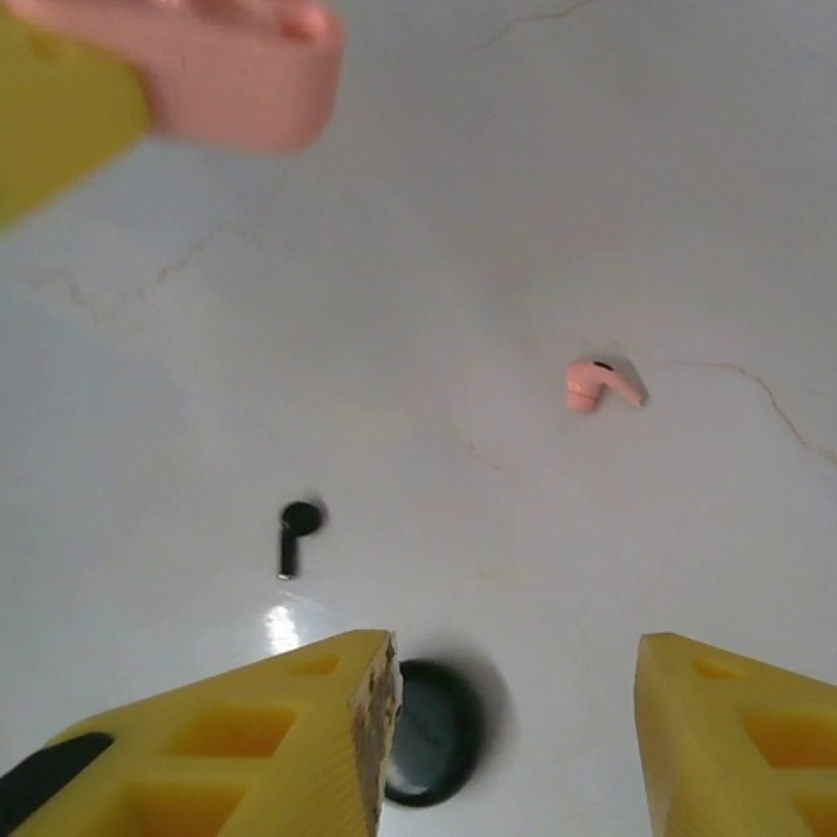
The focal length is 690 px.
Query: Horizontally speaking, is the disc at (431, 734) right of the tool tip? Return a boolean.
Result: false
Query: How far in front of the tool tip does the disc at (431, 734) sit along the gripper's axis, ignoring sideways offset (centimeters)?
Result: 9.3
